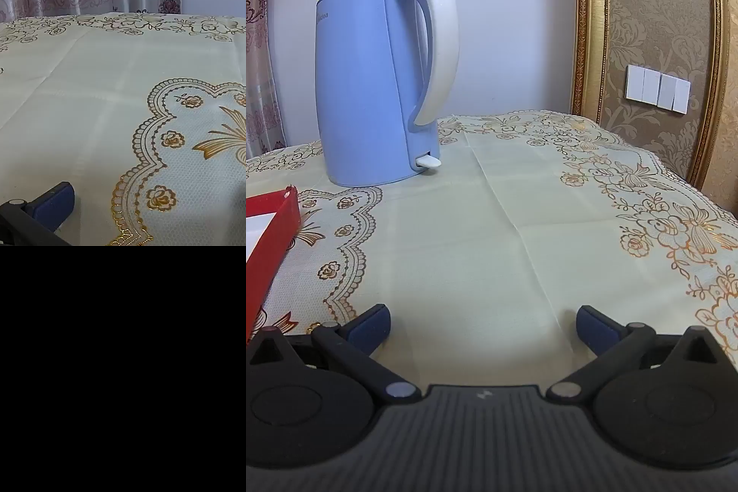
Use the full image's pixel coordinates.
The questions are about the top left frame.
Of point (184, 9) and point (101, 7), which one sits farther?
point (184, 9)

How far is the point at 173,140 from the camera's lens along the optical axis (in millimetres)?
193

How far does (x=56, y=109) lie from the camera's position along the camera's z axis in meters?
0.237

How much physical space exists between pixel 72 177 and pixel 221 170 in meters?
0.097

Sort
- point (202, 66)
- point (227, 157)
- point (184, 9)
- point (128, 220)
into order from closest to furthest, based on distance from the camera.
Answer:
1. point (128, 220)
2. point (227, 157)
3. point (202, 66)
4. point (184, 9)

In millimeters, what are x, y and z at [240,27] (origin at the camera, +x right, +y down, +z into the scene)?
(176, -147, 366)

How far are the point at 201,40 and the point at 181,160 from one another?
0.701 ft

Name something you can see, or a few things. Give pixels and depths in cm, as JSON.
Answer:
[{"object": "cream tablecloth", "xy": [93, 96], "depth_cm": 24.7}]

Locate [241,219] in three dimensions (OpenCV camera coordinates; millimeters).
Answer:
(65, 55, 134)

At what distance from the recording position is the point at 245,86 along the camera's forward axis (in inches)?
9.41

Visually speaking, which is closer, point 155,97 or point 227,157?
point 227,157

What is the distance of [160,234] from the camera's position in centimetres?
13.5

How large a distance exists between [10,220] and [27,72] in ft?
0.815

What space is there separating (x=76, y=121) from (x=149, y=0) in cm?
97.2

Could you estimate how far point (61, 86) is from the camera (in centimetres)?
26.5

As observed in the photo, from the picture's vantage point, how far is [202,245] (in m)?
0.126

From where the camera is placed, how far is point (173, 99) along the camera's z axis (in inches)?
9.18

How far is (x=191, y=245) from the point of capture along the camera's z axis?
0.127m
